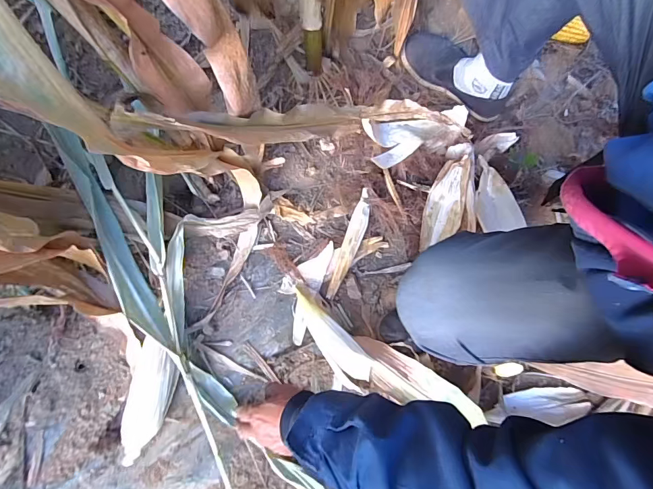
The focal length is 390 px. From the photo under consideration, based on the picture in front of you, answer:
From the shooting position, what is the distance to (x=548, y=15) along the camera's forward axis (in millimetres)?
535

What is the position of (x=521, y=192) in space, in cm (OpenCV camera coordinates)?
(40.1, -10.7, 77.2)

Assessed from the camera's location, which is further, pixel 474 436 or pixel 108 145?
pixel 108 145

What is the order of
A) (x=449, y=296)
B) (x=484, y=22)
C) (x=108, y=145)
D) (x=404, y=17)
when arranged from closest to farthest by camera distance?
(x=449, y=296) → (x=108, y=145) → (x=484, y=22) → (x=404, y=17)

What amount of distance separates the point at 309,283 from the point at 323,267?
0.043 m

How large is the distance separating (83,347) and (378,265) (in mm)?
589

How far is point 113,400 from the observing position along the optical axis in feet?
2.541

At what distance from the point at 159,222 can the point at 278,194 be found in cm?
21.9

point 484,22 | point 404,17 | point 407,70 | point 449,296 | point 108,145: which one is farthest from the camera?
point 407,70

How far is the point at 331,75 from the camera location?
76.8 cm

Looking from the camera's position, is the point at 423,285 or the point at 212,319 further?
the point at 212,319

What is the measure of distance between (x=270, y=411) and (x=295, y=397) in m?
0.045

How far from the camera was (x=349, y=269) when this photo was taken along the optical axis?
2.544ft

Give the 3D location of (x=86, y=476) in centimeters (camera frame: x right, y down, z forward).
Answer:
(-44.7, 43.6, 75.8)

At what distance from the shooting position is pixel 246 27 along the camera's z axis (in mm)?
753

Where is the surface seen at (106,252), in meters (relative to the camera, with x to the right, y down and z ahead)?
(-0.378, 0.014, 0.697)

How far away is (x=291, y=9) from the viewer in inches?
31.26

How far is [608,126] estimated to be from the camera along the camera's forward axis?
82.1cm

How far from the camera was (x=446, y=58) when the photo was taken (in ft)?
2.680

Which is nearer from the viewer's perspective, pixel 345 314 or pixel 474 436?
pixel 474 436

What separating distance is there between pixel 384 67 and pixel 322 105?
0.884 ft

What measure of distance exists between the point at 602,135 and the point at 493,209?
30.5 centimetres

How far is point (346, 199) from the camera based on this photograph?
0.814 m
